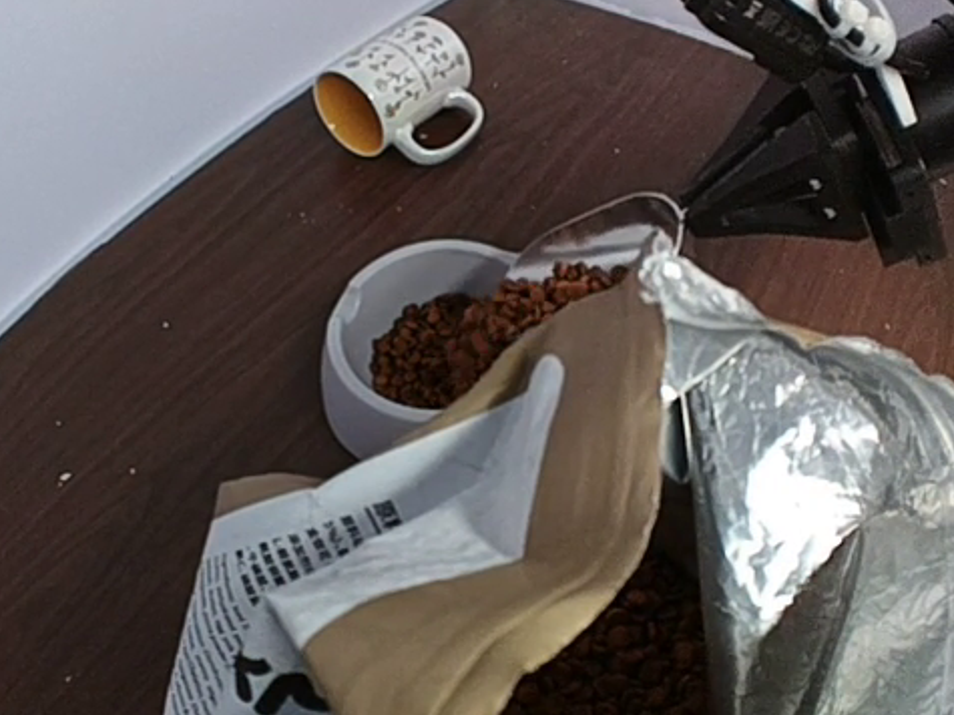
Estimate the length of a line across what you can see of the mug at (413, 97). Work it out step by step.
Actual size ≈ 13.5 cm
Edges: (338, 139), (470, 66)
Size in the image = √((470 - 338)² + (139 - 66)²) = 151 px
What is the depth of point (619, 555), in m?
0.080
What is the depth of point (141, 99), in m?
0.553
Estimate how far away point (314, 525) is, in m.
0.141
